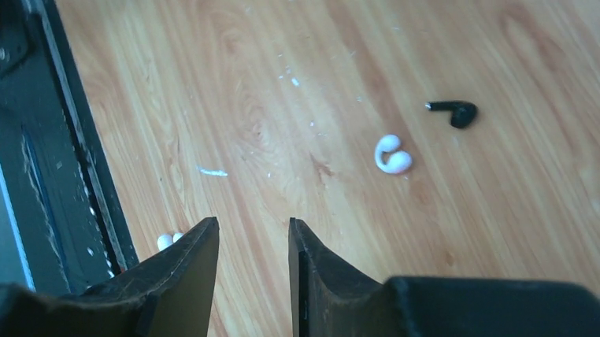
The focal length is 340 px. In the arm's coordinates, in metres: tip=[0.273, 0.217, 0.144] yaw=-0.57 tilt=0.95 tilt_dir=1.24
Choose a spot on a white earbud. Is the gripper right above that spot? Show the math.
White earbud: at (399, 161)
Going straight down, the gripper lands at: (309, 214)
Gap right in the image ≈ 0.068 m
Gap up in the image ≈ 0.039 m
Image right, in the arm's axes = (cos(yaw), sin(yaw)) = (cos(-0.57), sin(-0.57)) = (0.842, -0.540)
Image up, in the arm's axes = (-sin(yaw), cos(yaw)) = (0.540, 0.842)
Move = gap right * image right + gap up * image up = 0.068 * (0.842, -0.540) + 0.039 * (0.540, 0.842) = (0.078, -0.004) m
Goal = tip + move = (0.273, 0.217) + (0.078, -0.004) = (0.351, 0.213) m
Distance to move = sqrt(0.078^2 + (-0.004)^2) = 0.078 m
Lined up (within 0.02 m)? 0.078 >= 0.02, so no
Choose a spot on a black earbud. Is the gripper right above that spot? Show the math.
Black earbud: at (461, 108)
Going straight down, the gripper lands at: (309, 214)
Gap right in the image ≈ 0.108 m
Gap up in the image ≈ 0.073 m
Image right, in the arm's axes = (cos(yaw), sin(yaw)) = (cos(-0.57), sin(-0.57)) = (0.842, -0.540)
Image up, in the arm's axes = (-sin(yaw), cos(yaw)) = (0.540, 0.842)
Move = gap right * image right + gap up * image up = 0.108 * (0.842, -0.540) + 0.073 * (0.540, 0.842) = (0.130, 0.003) m
Goal = tip + move = (0.273, 0.217) + (0.130, 0.003) = (0.403, 0.220) m
Distance to move = sqrt(0.130^2 + 0.003^2) = 0.130 m
Lined up (within 0.02 m)? 0.130 >= 0.02, so no
